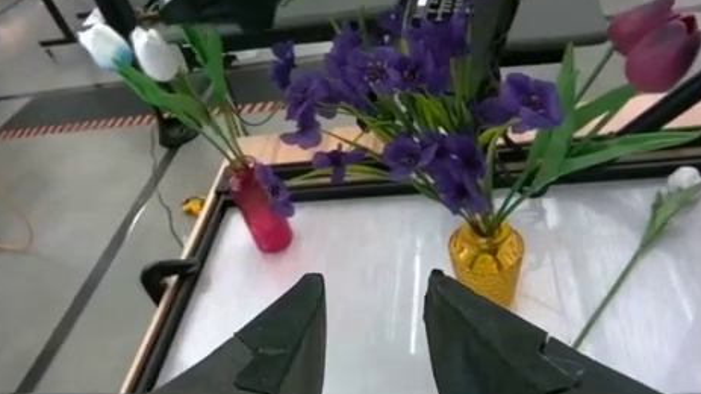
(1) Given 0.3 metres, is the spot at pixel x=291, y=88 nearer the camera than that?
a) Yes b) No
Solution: b
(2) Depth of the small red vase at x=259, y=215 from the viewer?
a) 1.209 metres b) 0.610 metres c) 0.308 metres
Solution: b
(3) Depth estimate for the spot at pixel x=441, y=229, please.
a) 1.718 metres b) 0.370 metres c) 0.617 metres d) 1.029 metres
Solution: c
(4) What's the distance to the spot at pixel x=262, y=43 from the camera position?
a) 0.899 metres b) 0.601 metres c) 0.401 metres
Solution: a
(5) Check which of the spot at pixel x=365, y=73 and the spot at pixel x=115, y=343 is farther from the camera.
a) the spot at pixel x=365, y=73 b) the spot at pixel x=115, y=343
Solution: b
